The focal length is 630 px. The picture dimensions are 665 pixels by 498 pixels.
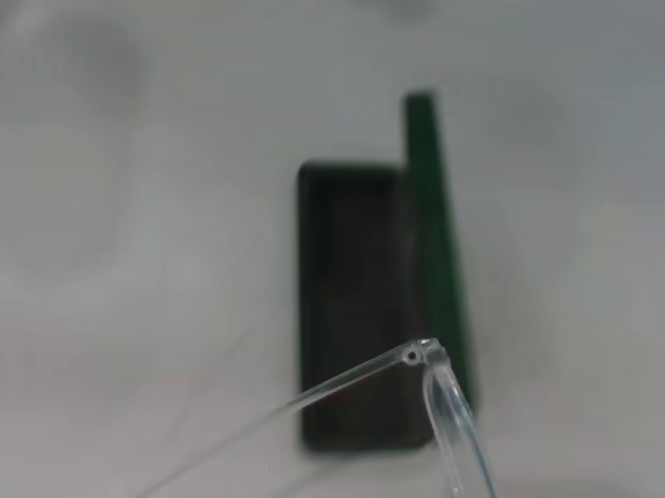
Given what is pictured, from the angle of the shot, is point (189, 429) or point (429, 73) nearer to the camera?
point (189, 429)

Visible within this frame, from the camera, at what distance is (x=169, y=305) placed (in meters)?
0.339

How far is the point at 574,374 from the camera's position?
362 mm

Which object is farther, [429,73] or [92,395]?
[429,73]

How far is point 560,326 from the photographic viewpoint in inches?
14.68

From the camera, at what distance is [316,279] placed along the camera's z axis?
353mm

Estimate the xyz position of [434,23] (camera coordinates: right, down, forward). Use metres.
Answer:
(0.067, -0.160, 0.445)

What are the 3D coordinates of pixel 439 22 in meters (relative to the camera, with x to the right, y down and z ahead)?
(0.070, -0.161, 0.446)

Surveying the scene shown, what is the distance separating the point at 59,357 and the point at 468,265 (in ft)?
0.755

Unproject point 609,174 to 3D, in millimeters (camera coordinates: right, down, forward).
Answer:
(179, -50, 422)

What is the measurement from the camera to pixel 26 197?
0.351 m

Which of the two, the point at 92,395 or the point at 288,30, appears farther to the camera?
the point at 288,30

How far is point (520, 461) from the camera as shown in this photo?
1.099 feet

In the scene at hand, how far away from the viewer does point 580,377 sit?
0.362 meters

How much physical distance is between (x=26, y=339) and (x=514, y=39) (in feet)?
1.201

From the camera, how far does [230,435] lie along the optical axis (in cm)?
31.7

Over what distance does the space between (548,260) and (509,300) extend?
39 millimetres

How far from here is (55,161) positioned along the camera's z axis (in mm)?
363

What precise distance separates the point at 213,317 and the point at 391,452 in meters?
0.117

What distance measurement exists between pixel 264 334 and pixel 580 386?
181 mm

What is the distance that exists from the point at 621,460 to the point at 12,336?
0.326 m
